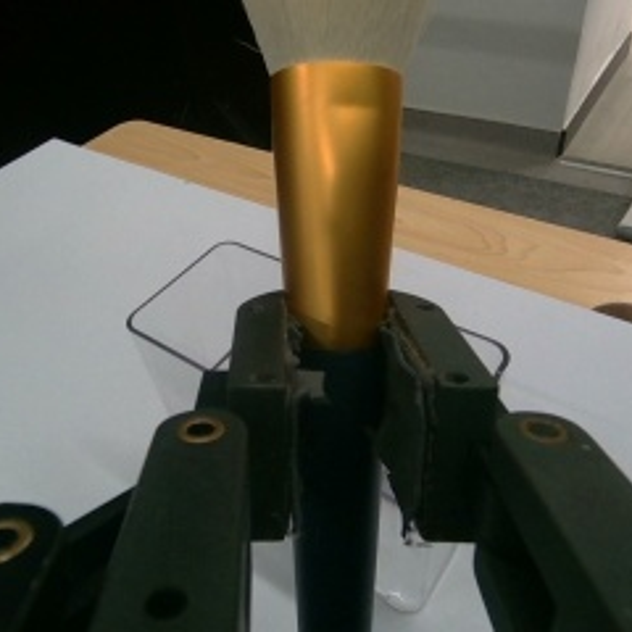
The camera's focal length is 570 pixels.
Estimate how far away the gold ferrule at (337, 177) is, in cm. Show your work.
Physical size ≈ 4.2 cm
Edge pixels: (337, 61), (337, 348)
Apparent size = 348 - 61 = 287 px
Depth = focal length * physical size / apparent size = 570 * 4.2 / 287 = 8.3 cm
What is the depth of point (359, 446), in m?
0.09
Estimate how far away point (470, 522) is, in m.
0.07
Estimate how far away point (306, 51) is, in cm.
7.9
